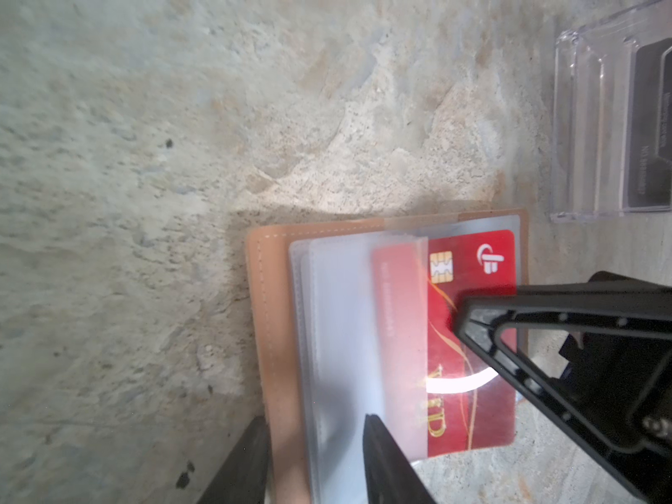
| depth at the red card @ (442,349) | 0.119 meters |
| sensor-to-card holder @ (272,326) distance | 0.089 meters |
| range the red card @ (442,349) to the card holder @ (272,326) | 0.074 meters |
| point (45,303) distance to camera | 0.063 meters |
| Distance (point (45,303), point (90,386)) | 0.022 meters |
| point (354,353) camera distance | 0.101 meters |
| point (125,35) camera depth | 0.071 meters |
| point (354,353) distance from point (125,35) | 0.109 meters |
